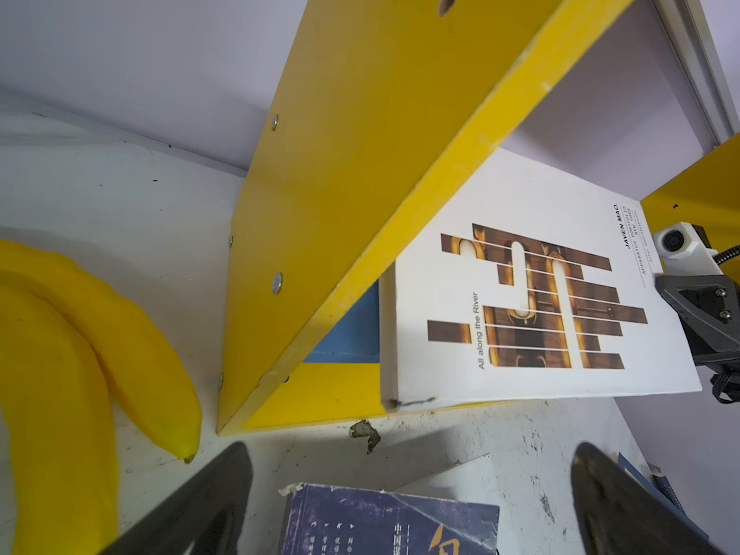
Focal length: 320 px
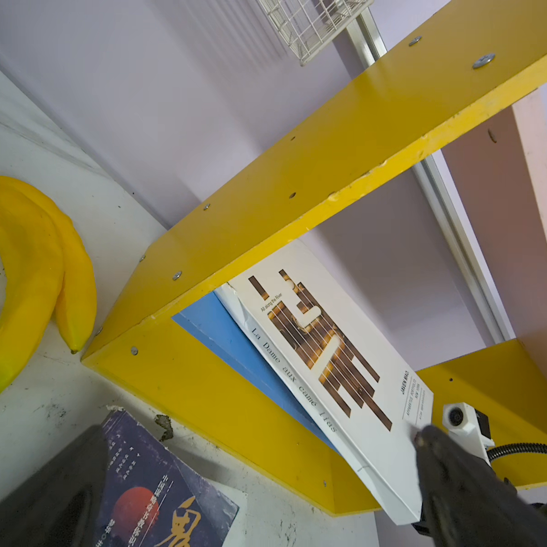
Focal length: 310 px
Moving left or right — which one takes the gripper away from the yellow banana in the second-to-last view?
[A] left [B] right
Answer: [B] right
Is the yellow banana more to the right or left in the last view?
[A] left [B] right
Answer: [A] left
